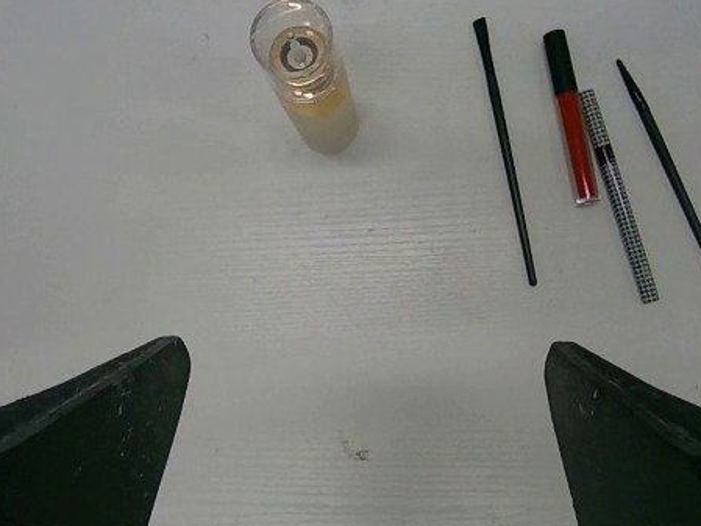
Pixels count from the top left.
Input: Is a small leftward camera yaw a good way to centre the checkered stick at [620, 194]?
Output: no
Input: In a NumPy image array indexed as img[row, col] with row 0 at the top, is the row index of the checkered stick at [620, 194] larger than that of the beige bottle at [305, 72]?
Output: yes
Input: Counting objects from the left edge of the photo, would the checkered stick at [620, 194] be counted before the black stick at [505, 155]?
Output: no
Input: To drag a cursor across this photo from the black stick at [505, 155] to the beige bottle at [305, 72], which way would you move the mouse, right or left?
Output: left
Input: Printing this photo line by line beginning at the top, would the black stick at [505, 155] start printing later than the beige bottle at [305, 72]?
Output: yes
